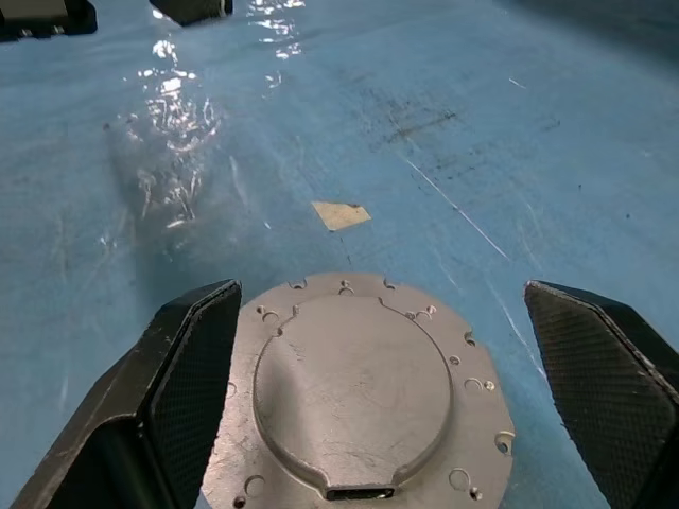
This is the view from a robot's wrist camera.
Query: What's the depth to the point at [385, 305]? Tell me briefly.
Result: The point at [385, 305] sits about 135 mm away.
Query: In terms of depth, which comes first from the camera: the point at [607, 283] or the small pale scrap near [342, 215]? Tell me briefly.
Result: The nearer one is the point at [607, 283].
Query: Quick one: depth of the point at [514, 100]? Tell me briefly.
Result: Close to 307 mm.
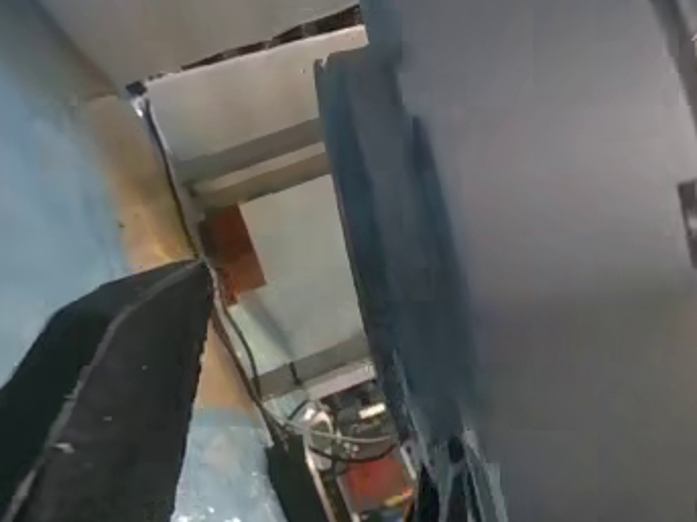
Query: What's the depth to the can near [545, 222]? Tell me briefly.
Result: The can near [545, 222] sits about 86 mm away.
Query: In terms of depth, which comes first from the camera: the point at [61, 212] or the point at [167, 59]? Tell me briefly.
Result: The nearer one is the point at [61, 212].
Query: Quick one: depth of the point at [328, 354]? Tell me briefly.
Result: Close to 1074 mm.
